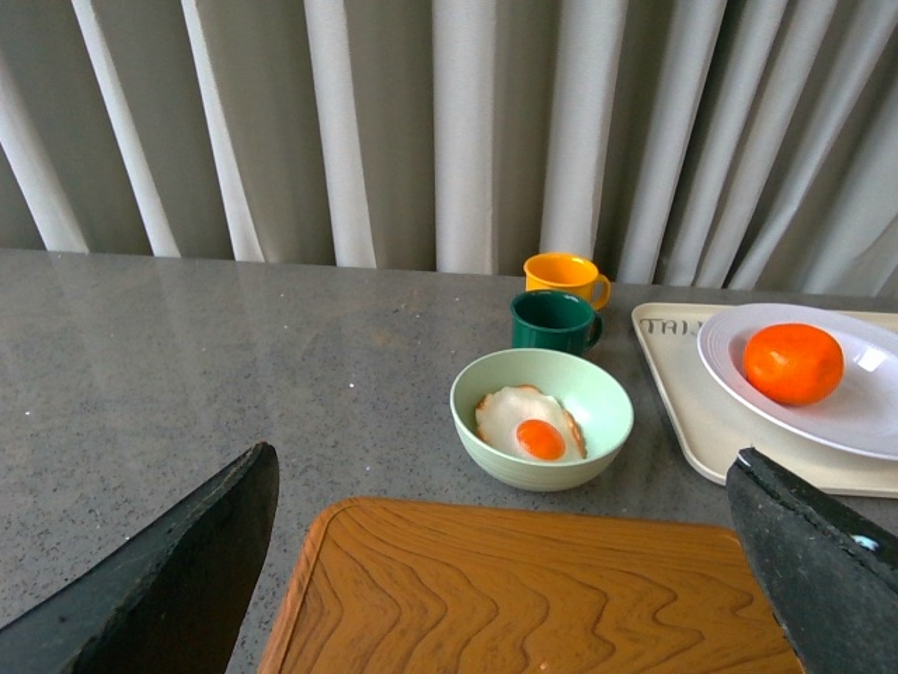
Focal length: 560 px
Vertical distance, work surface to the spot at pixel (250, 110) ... 19.2cm
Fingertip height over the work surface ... 22.9cm
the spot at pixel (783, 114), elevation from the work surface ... 20.3cm
